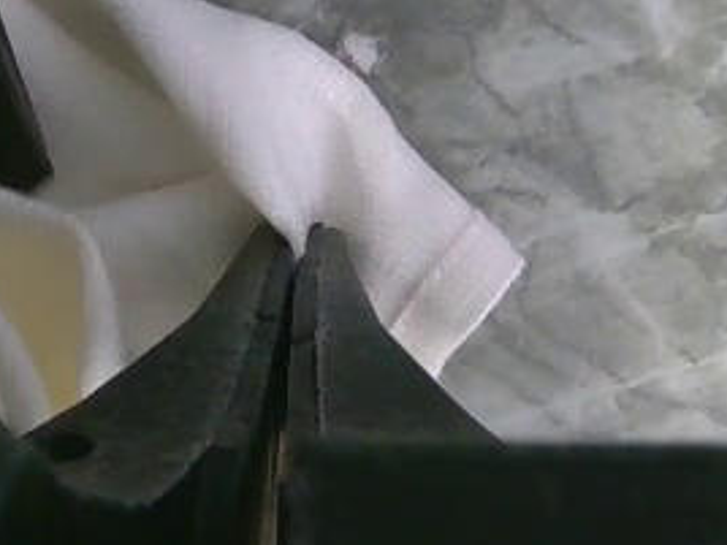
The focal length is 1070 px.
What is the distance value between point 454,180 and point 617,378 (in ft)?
0.139

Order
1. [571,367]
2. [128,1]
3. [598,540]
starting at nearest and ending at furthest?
1. [598,540]
2. [128,1]
3. [571,367]

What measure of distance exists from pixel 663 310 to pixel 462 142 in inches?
1.63

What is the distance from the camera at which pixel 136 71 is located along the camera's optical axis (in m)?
0.144

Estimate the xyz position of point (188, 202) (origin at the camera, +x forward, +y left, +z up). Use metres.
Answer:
(0.152, 0.025, 0.010)

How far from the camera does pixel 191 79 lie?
5.58 inches

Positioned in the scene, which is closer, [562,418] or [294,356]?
[294,356]

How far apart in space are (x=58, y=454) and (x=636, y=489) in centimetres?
5.1

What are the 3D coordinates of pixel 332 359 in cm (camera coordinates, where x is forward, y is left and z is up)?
(9.7, 0.3, -0.7)

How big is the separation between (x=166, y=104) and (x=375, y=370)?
67 mm

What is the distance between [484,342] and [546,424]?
18 mm

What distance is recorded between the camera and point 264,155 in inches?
5.64

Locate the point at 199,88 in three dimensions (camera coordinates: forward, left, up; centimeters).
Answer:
(14.2, 2.2, 2.5)

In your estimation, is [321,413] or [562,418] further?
[562,418]

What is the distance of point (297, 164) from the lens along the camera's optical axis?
145 mm

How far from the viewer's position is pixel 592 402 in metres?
0.173

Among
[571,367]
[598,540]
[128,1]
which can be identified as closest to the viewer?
[598,540]

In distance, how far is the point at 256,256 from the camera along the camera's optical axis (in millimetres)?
131

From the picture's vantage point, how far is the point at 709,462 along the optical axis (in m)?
0.035

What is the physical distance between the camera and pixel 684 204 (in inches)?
6.23

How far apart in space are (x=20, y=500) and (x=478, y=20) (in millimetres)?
121

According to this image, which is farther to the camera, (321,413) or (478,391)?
(478,391)

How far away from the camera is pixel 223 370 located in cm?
9.4
